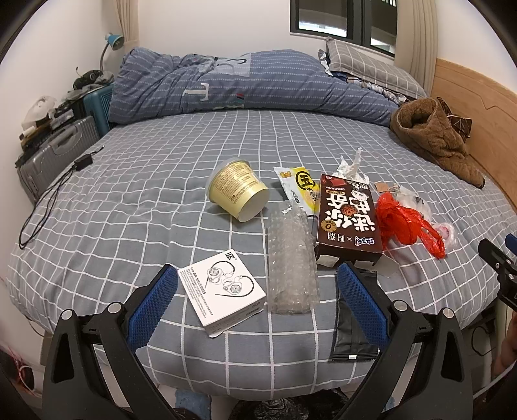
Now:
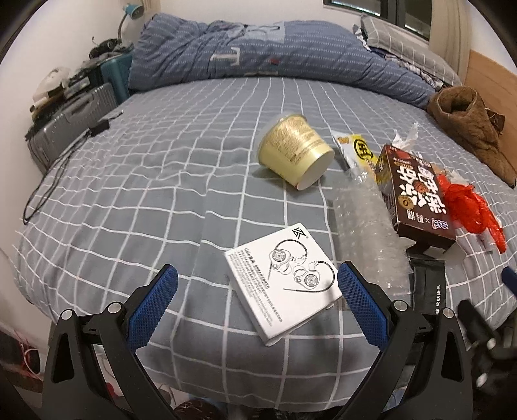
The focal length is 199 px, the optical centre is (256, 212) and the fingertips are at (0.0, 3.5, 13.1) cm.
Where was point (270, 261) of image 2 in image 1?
[207, 275]
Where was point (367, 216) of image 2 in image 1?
[285, 241]
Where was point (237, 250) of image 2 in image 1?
[185, 269]
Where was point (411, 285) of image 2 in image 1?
[337, 294]
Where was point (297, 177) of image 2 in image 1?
[237, 212]
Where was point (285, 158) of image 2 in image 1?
[227, 198]
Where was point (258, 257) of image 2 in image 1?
[199, 273]
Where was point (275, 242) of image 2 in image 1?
[212, 263]
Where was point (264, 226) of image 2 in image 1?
[212, 252]
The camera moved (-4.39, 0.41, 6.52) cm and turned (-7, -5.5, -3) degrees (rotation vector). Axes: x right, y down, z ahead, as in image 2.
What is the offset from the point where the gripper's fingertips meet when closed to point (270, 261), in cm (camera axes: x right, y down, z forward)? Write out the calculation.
In image 1: (207, 275)
Lens distortion: too large to triangulate
Estimated depth ~ 13.9 cm
Right of the camera = (x - centre x) * depth / focal length = (270 - 256) * 13.9 / 199 = 1.0 cm
Down from the camera = (y - centre y) * depth / focal length = (261 - 212) * 13.9 / 199 = 3.4 cm
From the fingertips = (right, down, depth) - fingertips = (1.0, 3.4, 13.9) - (0.0, 3.5, 13.1) = (1.0, -0.1, 0.8) cm
Would the fingertips close on that exact spot? maybe
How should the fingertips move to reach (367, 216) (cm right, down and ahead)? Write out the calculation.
In image 1: (285, 241)
Lens distortion: too large to triangulate
Estimated depth ~ 15.5 cm
Right of the camera ~ 9.8 cm
Down from the camera ~ 0.3 cm
From the fingertips = (right, down, depth) - fingertips = (9.8, 0.3, 15.5) - (0.0, 3.5, 13.1) = (9.8, -3.2, 2.4) cm
Would the fingertips close on that exact spot? no
